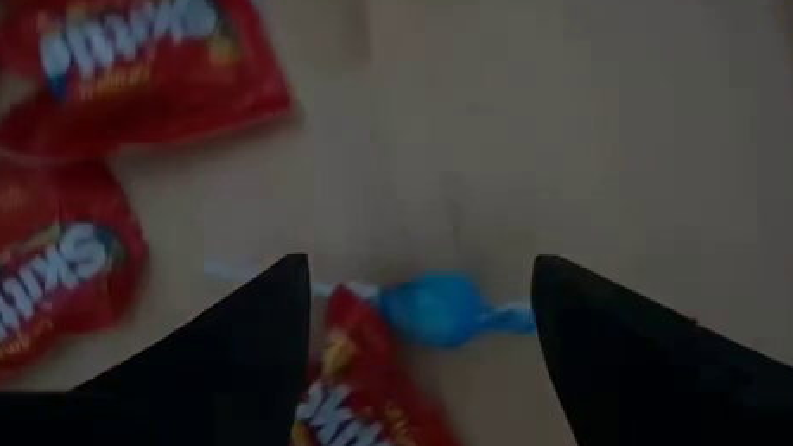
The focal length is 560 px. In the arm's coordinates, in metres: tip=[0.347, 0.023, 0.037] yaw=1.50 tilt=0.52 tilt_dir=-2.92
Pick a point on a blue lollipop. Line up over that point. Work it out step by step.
Blue lollipop: pixel (439, 308)
Going straight down, the gripper lands at: (438, 272)
Error right in the picture: about 0.000 m
Error up in the picture: about -0.009 m
Picture right, in the arm's axes = (cos(yaw), sin(yaw)) = (cos(1.50), sin(1.50)) = (0.071, 0.997)
Picture up, in the arm's axes = (-sin(yaw), cos(yaw)) = (-0.997, 0.071)
Move = error right * picture right + error up * picture up = 0.000 * (0.071, 0.997) + (-0.009) * (-0.997, 0.071) = (0.009, -0.001) m
New position = tip + move = (0.347, 0.023) + (0.009, -0.001) = (0.356, 0.022) m
Distance to move = sqrt(0.009^2 + (-0.001)^2) = 0.009 m
Lined up before moving (within 0.02 m)? 0.009 < 0.02, so yes
